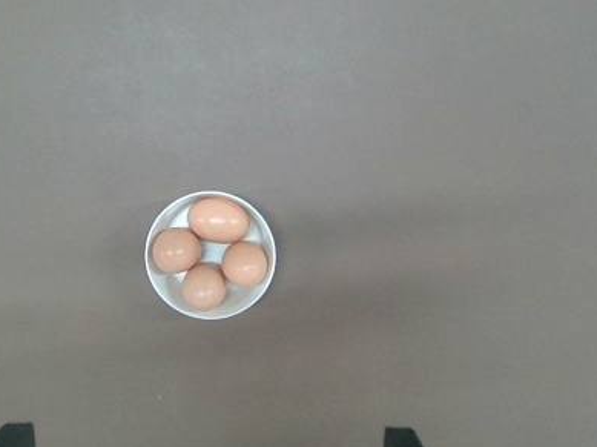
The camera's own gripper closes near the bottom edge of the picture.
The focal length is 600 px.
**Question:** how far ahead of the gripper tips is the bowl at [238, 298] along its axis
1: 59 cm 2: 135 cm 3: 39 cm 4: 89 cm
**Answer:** 3

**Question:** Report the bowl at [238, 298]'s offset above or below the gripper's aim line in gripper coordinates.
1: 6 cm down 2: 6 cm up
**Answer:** 1

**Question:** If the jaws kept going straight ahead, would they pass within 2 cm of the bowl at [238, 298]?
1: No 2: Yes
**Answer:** 1

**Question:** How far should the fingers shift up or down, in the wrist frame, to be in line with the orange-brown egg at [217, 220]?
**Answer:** 2 cm up

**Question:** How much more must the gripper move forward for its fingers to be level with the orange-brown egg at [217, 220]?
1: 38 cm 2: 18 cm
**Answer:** 1

